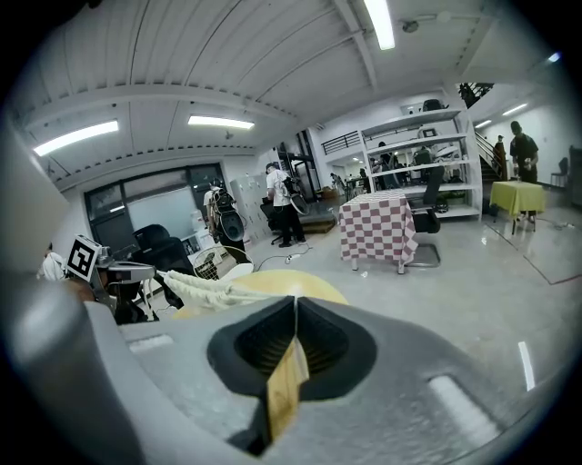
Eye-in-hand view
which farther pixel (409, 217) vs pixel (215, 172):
pixel (215, 172)
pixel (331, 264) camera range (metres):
1.78
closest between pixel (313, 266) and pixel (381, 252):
pixel (381, 252)
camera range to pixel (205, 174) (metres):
3.40
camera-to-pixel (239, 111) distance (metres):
2.10
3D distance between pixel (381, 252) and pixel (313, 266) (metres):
0.93
